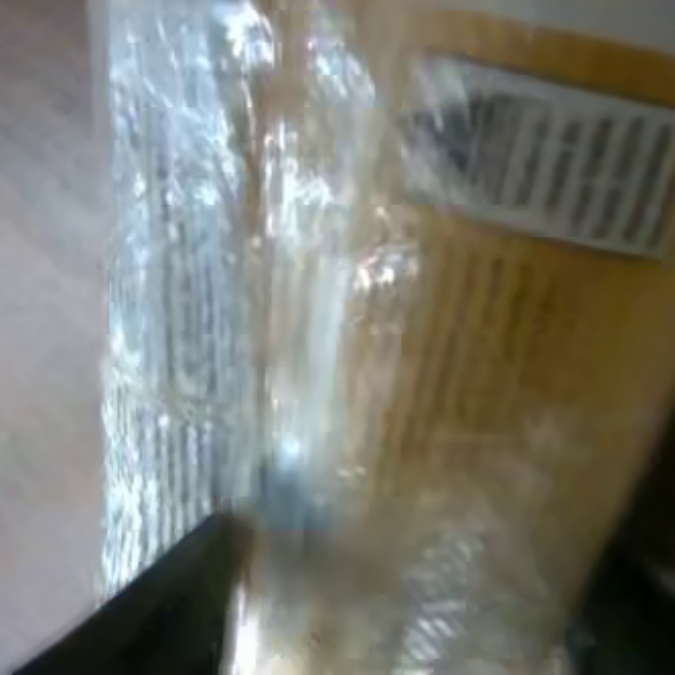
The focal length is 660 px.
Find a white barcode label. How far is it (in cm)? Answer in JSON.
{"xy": [566, 159], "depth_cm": 6.2}
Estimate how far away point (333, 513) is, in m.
0.081
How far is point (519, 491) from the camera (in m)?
0.075
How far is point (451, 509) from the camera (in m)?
0.077
